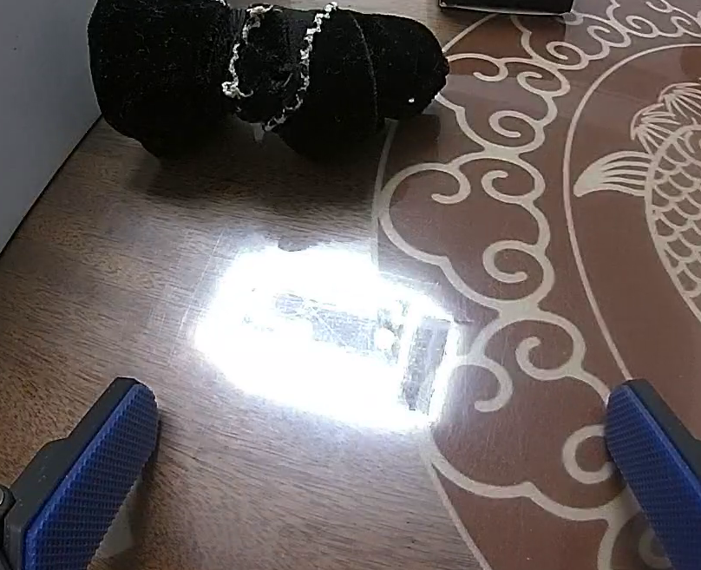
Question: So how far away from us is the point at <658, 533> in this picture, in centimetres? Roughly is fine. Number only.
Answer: 8

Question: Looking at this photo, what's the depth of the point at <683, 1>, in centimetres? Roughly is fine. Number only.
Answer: 21

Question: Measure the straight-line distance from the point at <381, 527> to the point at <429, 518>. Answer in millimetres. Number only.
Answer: 10

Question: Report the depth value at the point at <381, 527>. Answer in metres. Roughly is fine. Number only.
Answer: 0.11

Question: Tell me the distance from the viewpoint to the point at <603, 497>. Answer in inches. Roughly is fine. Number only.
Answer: 4

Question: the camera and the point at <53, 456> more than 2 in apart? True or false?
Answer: True

